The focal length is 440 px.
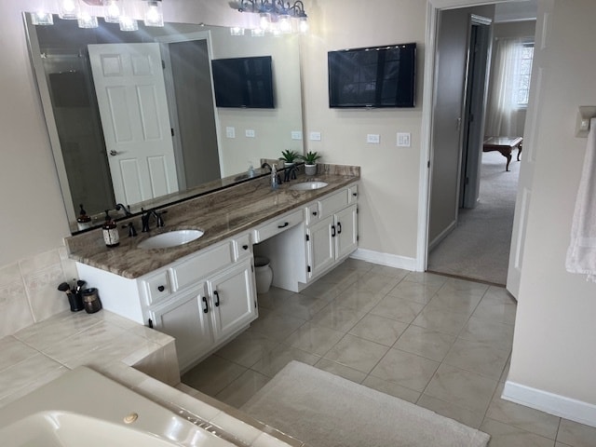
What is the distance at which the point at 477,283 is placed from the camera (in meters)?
3.62

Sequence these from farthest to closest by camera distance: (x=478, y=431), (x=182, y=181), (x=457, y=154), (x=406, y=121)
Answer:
(x=457, y=154) > (x=406, y=121) > (x=182, y=181) > (x=478, y=431)

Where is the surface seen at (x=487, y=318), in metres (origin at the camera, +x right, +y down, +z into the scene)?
(1.33, 0.67, 3.09)

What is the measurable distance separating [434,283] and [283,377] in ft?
5.54

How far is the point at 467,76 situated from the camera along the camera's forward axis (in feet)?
16.3

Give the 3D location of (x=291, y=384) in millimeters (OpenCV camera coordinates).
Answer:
(-34, 904, 2479)

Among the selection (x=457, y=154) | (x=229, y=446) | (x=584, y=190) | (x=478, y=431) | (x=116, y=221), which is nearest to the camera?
(x=229, y=446)

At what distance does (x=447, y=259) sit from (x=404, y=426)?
224cm

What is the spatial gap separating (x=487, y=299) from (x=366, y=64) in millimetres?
2057

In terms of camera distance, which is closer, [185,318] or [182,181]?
[185,318]

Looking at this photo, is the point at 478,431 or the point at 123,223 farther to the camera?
the point at 123,223

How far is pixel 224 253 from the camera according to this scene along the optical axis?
259cm

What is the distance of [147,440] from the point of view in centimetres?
151

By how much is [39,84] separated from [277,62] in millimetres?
2061

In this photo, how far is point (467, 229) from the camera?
4848mm

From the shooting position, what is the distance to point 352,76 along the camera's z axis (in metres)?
3.60

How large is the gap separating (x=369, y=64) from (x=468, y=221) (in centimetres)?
249

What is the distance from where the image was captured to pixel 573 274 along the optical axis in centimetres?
202

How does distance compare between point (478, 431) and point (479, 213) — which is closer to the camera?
point (478, 431)

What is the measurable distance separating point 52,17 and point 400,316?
2.74 metres

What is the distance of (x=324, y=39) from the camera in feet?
12.2

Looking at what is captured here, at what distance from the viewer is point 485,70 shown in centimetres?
512

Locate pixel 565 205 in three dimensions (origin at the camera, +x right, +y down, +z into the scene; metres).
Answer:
(1.19, -0.08, 1.96)
